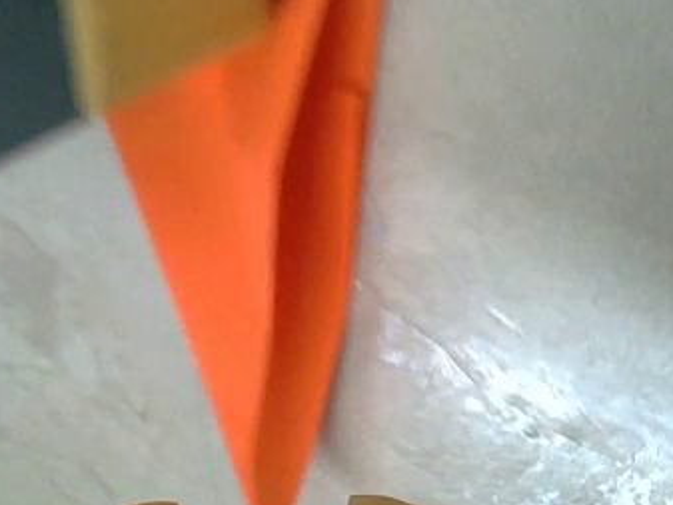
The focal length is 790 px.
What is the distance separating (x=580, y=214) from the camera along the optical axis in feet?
0.40

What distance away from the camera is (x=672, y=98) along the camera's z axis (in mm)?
110

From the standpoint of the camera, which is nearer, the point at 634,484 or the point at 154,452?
the point at 634,484

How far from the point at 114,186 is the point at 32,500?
0.482 ft

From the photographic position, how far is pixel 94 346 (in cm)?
22.9

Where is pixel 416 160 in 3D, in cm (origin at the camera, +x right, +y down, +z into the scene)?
(1.4, -1.6, 13.9)

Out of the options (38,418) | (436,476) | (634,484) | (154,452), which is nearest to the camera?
(634,484)

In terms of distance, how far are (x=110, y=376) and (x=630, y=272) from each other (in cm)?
15.7

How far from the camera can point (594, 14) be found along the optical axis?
0.11 metres

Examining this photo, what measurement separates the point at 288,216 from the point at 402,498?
60 millimetres

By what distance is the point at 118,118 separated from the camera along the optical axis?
188 mm

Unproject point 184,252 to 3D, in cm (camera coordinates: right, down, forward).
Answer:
(-3.5, 0.0, 18.1)

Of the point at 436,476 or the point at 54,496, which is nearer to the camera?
the point at 436,476

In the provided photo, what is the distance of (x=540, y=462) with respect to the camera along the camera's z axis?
13.5 cm

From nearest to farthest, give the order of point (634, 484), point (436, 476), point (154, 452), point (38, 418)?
point (634, 484)
point (436, 476)
point (154, 452)
point (38, 418)

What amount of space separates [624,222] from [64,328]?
0.584 ft

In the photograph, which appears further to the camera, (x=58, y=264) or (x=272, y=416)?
(x=58, y=264)

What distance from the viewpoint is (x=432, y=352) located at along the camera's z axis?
146 millimetres

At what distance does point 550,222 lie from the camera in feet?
0.41

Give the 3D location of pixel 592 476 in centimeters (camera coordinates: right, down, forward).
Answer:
(4.1, 3.6, 13.0)

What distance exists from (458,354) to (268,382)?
43mm

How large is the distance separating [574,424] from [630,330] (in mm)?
19

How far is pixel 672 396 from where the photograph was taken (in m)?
0.12
